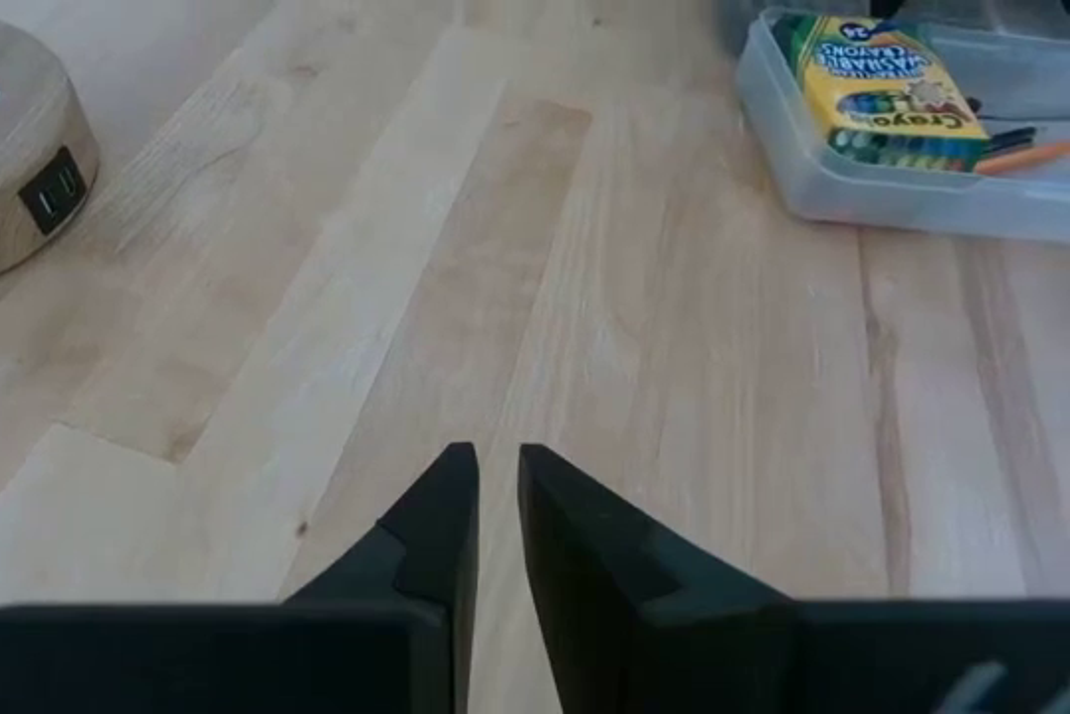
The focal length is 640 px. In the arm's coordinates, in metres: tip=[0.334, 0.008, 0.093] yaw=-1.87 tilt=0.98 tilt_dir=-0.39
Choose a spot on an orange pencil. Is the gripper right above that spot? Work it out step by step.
Orange pencil: pixel (1025, 155)
Spot straight below the gripper: (434, 624)
Error right in the picture: about 0.317 m
Error up in the picture: about 0.242 m
Picture right, in the arm's axes = (cos(yaw), sin(yaw)) = (cos(-1.87), sin(-1.87)) = (-0.295, -0.956)
Picture up, in the arm's axes = (-sin(yaw), cos(yaw)) = (0.956, -0.295)
Move = error right * picture right + error up * picture up = 0.317 * (-0.295, -0.956) + 0.242 * (0.956, -0.295) = (0.138, -0.374) m
Goal = tip + move = (0.334, 0.008) + (0.138, -0.374) = (0.472, -0.366) m
Length of the move = sqrt(0.138^2 + (-0.374)^2) = 0.399 m
Lined up (within 0.02 m)? 0.399 >= 0.02, so no
